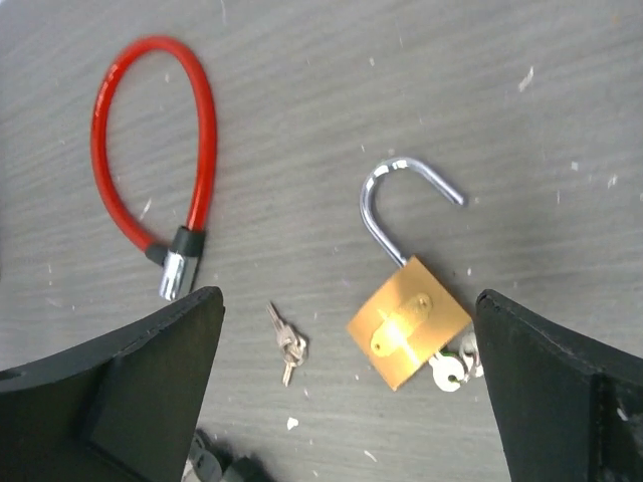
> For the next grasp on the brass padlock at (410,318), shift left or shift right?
Right.
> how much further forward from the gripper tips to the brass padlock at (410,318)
0.048 meters.
